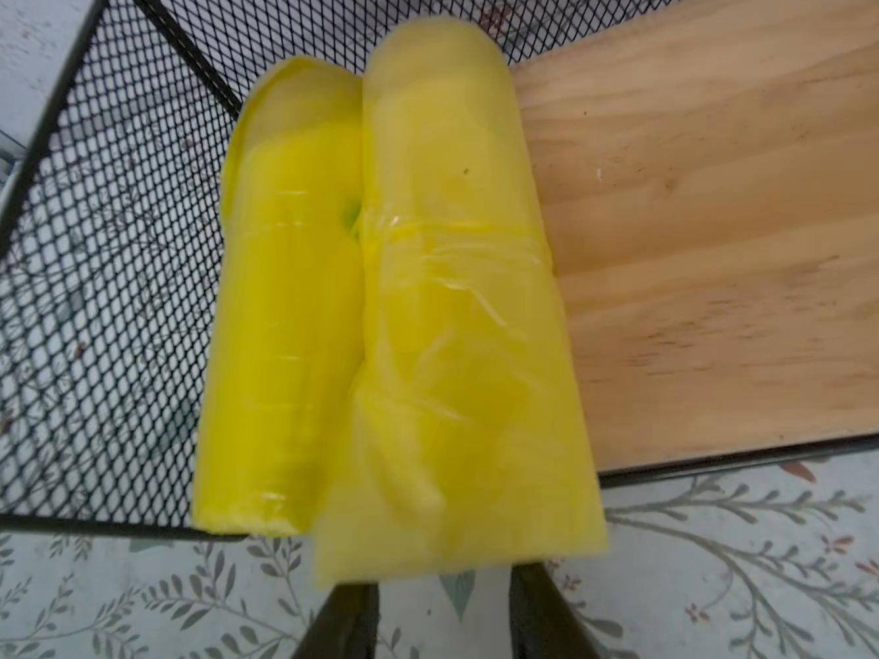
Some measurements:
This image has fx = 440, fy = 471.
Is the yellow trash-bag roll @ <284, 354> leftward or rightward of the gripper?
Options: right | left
left

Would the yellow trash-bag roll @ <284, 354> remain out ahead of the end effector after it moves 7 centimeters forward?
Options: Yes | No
No

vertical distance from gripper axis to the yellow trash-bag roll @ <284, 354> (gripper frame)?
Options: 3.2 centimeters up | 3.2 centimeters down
3.2 centimeters up

